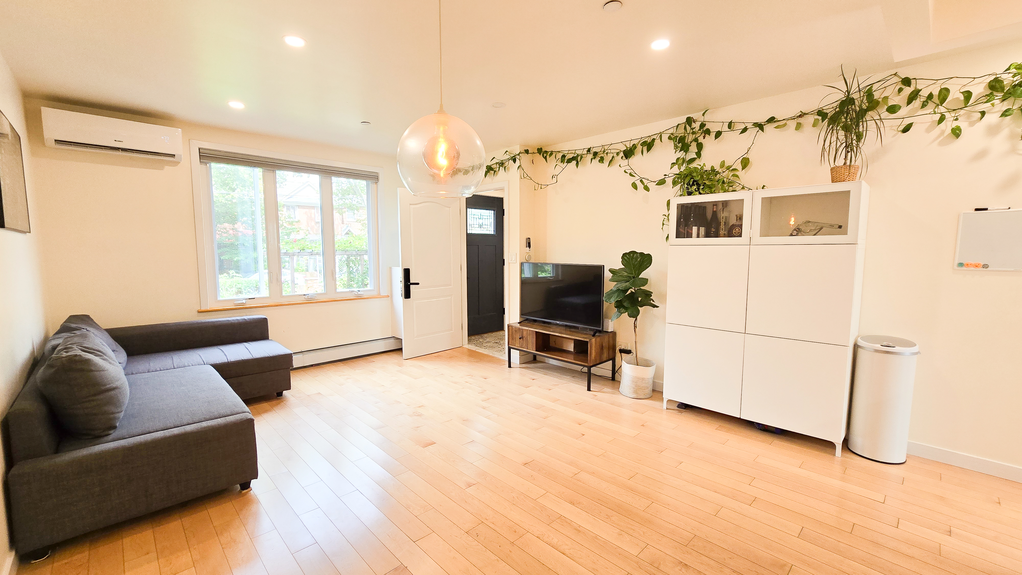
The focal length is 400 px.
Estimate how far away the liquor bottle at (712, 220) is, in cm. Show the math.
Edges: (715, 203), (712, 237)
True size ≈ 26.8 cm
Size in the image = √((715 - 712)² + (237 - 203)²) = 34 px
Depth = focal length × true size / size in the image = 400 × 26.8 / 34 = 315.3 cm
